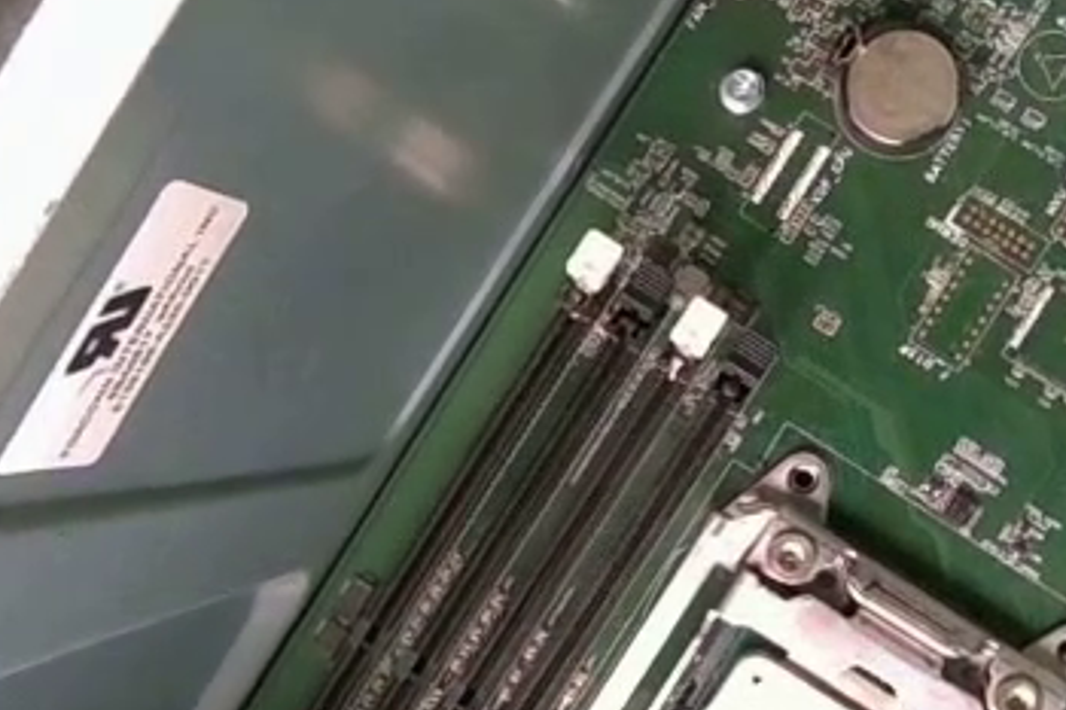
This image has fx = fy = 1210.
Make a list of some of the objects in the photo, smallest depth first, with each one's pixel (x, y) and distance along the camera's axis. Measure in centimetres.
- silver screw: [793, 553]; 20.8 cm
- silver screw: [741, 92]; 21.3 cm

